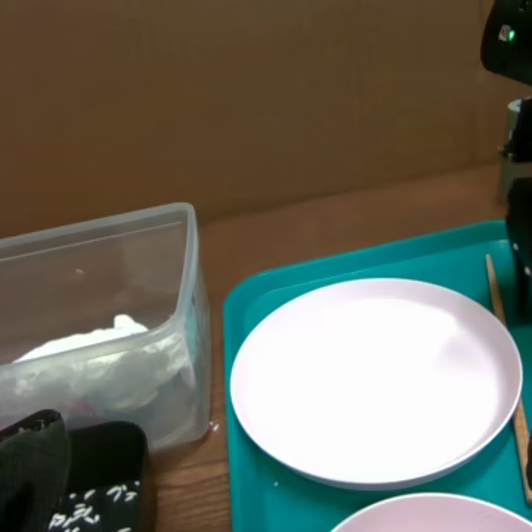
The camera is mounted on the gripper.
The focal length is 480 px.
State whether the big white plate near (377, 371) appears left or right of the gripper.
With respect to the fingers, the big white plate near (377, 371) is located on the right.
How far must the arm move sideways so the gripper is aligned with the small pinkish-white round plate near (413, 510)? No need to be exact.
To be in line with the small pinkish-white round plate near (413, 510), the fingertips should slide 0.05 metres right.
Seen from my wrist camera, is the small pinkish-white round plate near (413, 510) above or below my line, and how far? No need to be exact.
The gripper's vertical error to the small pinkish-white round plate near (413, 510), expressed in its own frame, is 0.11 metres down.
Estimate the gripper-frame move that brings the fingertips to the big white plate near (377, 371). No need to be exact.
The hand-frame displacement from the fingertips to the big white plate near (377, 371) is 0.05 metres right, 0.14 metres down and 0.20 metres forward.
